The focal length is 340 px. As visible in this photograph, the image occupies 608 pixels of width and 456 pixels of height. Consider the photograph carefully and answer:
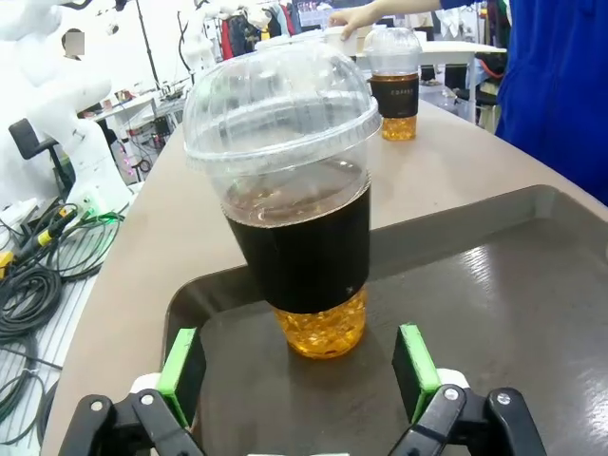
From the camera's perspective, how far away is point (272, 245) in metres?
0.15

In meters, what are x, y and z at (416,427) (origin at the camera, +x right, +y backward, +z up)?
(0.029, -0.076, -0.049)

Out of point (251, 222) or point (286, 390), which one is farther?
point (286, 390)

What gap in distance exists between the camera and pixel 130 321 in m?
0.28

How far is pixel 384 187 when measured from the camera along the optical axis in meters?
0.40

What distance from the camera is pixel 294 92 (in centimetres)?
12.1

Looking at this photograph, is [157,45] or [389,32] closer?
[389,32]

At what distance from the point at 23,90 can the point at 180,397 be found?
0.97m

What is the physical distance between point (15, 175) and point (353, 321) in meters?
3.41

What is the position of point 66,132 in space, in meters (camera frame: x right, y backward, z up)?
(-0.562, -0.654, 0.246)

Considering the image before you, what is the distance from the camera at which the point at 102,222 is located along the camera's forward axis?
75.6 centimetres

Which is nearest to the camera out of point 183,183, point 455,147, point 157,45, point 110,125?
point 455,147

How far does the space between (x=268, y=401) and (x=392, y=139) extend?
44.5 centimetres

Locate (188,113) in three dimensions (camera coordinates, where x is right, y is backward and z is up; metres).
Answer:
(-0.048, -0.131, 0.051)

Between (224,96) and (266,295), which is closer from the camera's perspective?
(224,96)

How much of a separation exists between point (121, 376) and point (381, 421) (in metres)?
0.19

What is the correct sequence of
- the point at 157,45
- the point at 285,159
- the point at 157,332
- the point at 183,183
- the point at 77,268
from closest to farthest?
the point at 285,159, the point at 157,332, the point at 183,183, the point at 77,268, the point at 157,45

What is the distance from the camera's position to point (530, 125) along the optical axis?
455mm

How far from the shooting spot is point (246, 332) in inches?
9.68

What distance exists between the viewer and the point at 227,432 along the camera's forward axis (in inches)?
7.09

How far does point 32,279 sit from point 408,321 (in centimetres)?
77.6

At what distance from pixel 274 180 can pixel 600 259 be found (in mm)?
299

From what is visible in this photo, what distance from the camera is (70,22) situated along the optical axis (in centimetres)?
224.6
